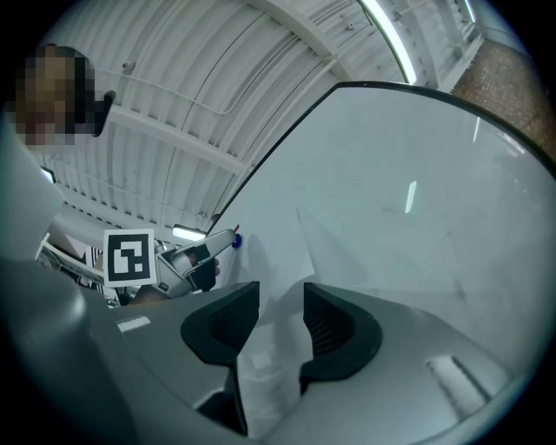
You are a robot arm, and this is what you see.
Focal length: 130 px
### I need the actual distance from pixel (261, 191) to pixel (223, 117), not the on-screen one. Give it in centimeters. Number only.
129.7

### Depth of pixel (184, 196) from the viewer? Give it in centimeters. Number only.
152.2

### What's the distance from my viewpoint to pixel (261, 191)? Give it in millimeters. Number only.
249

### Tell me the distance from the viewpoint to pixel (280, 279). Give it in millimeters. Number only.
138

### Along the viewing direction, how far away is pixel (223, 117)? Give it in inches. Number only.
39.8

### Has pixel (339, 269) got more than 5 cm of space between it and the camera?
yes

